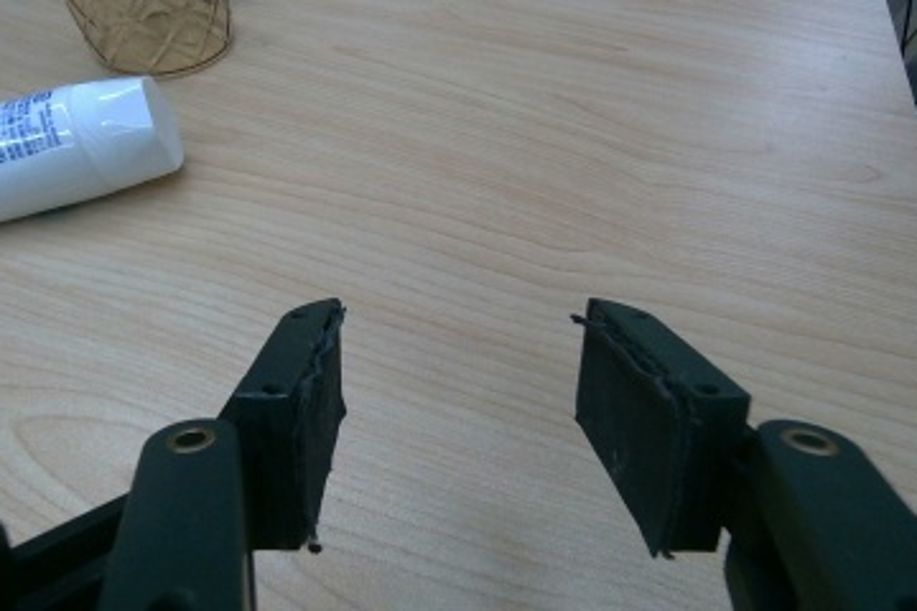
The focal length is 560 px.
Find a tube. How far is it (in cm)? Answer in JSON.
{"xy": [57, 146], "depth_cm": 18.8}
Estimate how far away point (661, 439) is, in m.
0.07
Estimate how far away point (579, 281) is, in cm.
19.3
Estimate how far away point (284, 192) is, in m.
0.22
